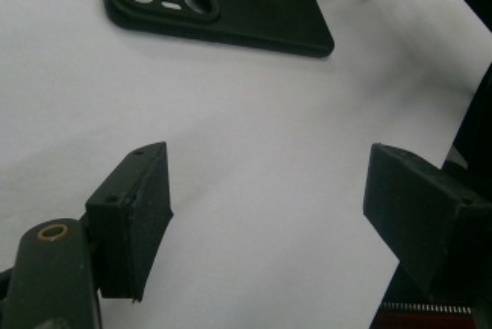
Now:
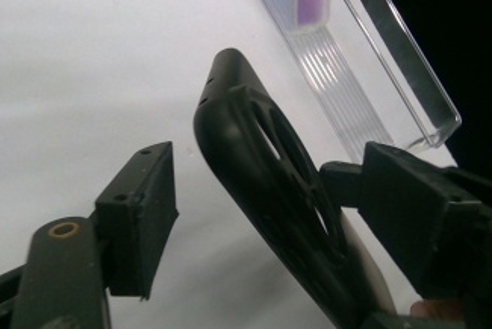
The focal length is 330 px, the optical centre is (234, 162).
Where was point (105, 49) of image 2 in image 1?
out of view
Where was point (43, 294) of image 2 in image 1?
on the gripper
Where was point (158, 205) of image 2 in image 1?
on the gripper
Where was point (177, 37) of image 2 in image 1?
out of view
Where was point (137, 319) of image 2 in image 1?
[194, 60]
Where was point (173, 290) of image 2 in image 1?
[218, 45]
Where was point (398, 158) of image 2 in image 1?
on the gripper
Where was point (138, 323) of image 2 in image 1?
[196, 64]
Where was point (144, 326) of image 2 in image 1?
[202, 66]
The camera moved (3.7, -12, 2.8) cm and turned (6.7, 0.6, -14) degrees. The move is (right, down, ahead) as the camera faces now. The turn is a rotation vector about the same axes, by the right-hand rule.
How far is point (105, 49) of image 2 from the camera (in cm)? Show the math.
In image 1: out of view, so can't triangulate
Depth ≈ 21.5 cm
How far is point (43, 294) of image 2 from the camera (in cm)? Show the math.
In image 1: it moves with the camera, so can't triangulate
Depth ≈ 5.1 cm
